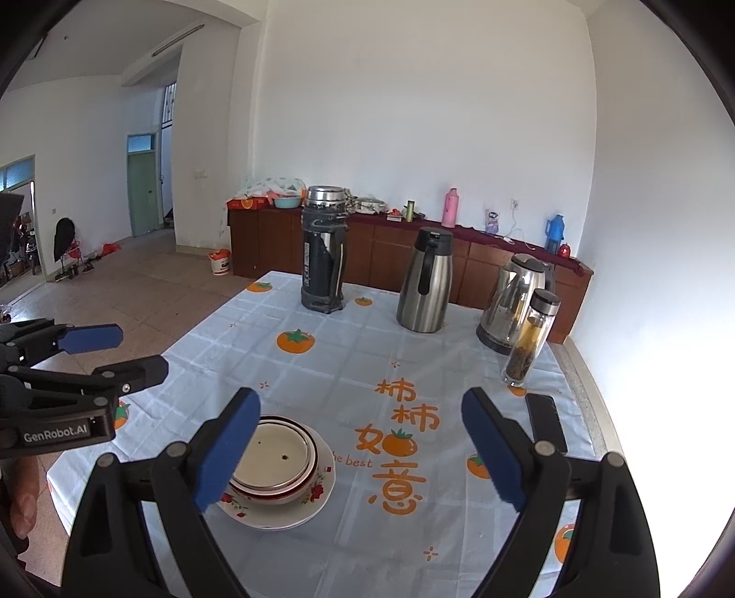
Question: Need depth of the point at (x=305, y=98) from the camera. Measure in metres. Format: JSON
Answer: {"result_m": 2.31}

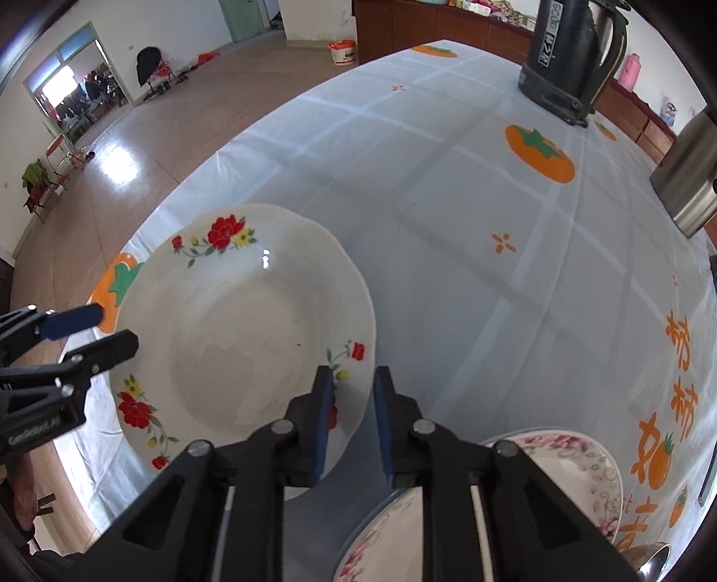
Question: Need depth of the point at (x=438, y=364) from the camera. Measure in metres. Format: JSON
Answer: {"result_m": 0.15}

